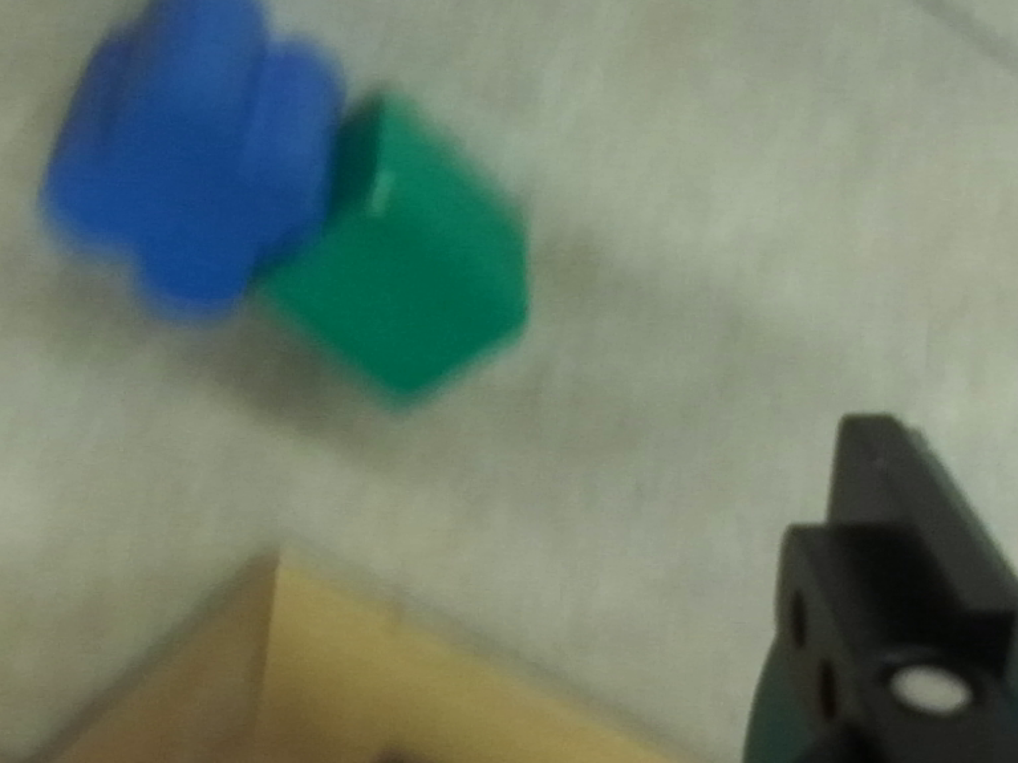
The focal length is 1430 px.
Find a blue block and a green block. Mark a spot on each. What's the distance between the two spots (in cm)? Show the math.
Blue block: at (186, 187), depth ≈ 22.3 cm
Green block: at (408, 283), depth ≈ 24.5 cm
Gap across the image ≈ 3.5 cm
Depth gap = 24.5 − 22.3 = 2.2 cm
Distance = √(gap across the image² + depth gap²) = √(3.5² + 2.2²) = 4.1 cm
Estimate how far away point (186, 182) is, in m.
0.222
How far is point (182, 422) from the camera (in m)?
0.317
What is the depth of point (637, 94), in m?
0.254
